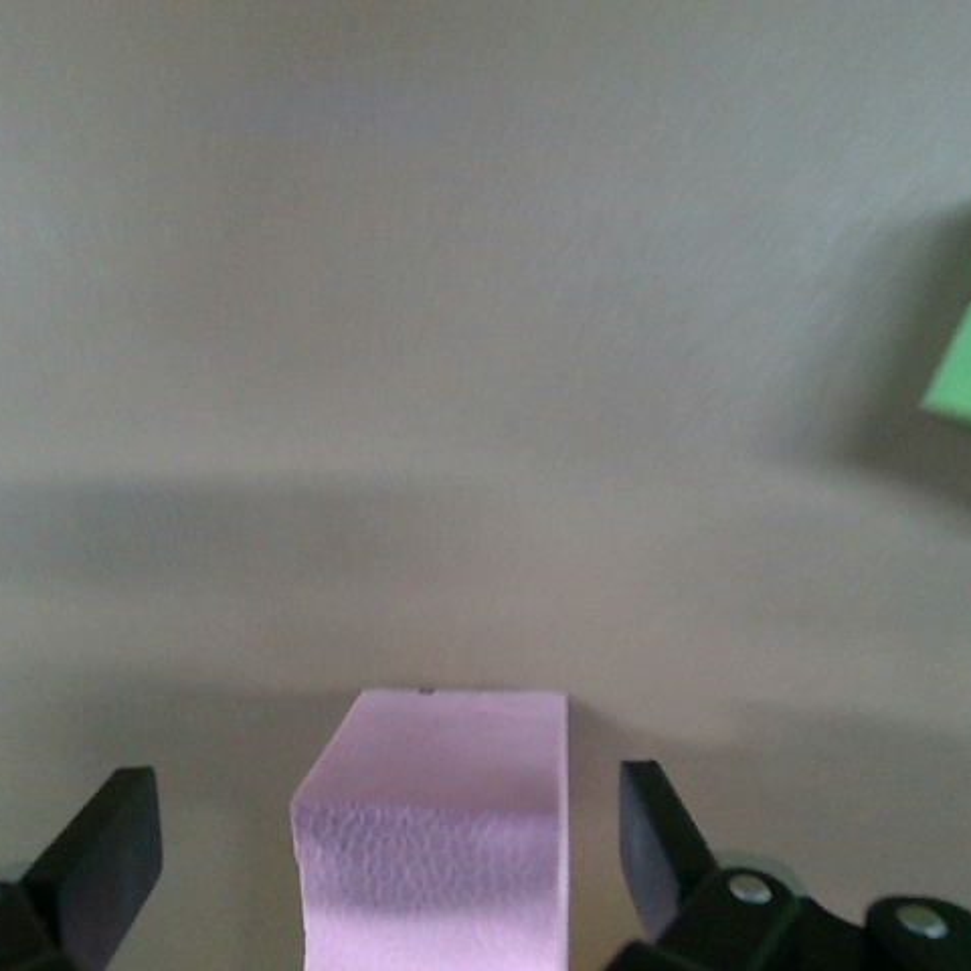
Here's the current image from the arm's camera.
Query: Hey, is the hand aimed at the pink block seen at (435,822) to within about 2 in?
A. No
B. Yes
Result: B
